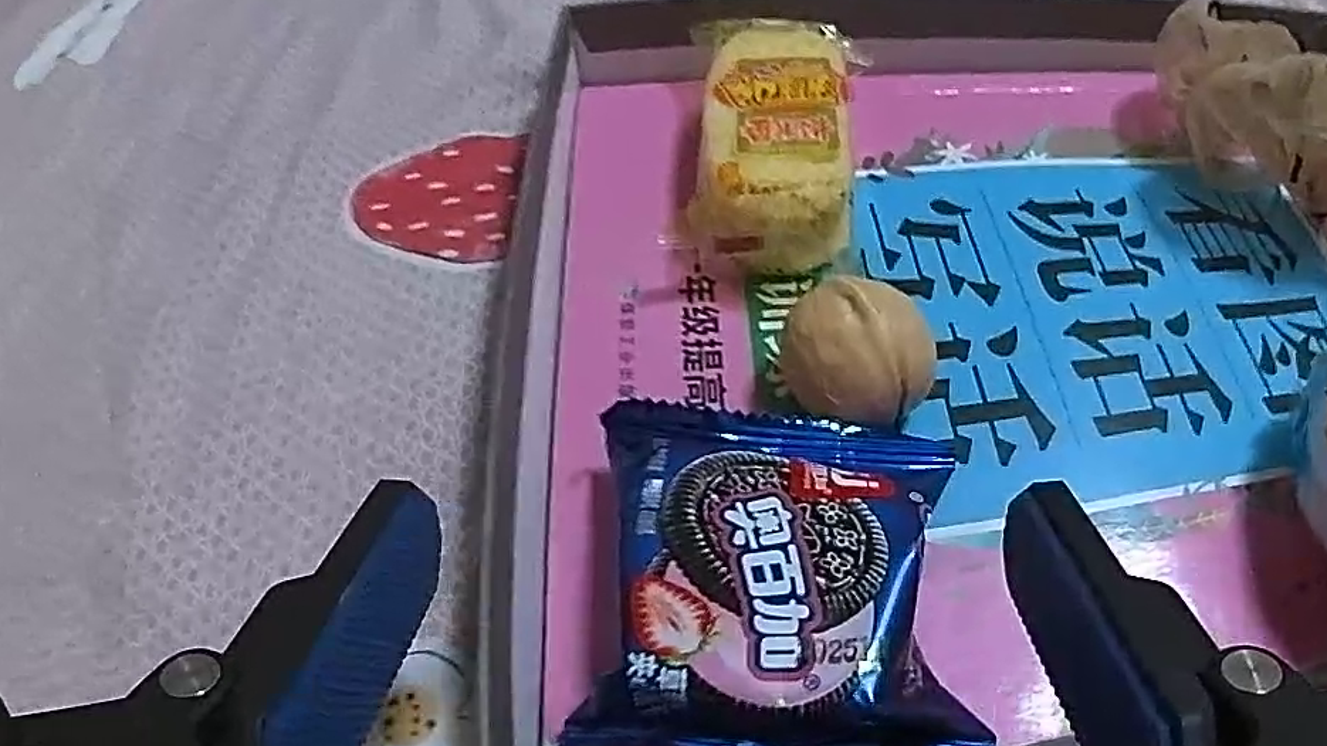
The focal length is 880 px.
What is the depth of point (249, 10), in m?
0.323
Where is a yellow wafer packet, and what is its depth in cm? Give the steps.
Location: (772, 143)
Edges: (699, 146), (852, 153)
Span in pixels = sqrt((852 - 699)**2 + (153 - 146)**2) = 153 px
True span ~ 3.9 cm
Depth = focal length * true span / span in pixels = 880 * 3.9 / 153 = 22.4 cm
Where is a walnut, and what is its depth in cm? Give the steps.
Location: (859, 370)
Edges: (779, 335), (937, 365)
Span in pixels = sqrt((937 - 779)**2 + (365 - 335)**2) = 161 px
True span ~ 3.4 cm
Depth = focal length * true span / span in pixels = 880 * 3.4 / 161 = 18.6 cm
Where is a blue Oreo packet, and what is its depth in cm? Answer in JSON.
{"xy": [772, 606], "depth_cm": 13.6}
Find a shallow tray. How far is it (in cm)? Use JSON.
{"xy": [515, 421], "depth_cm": 16.5}
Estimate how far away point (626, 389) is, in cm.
19.8
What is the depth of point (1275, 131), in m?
0.214
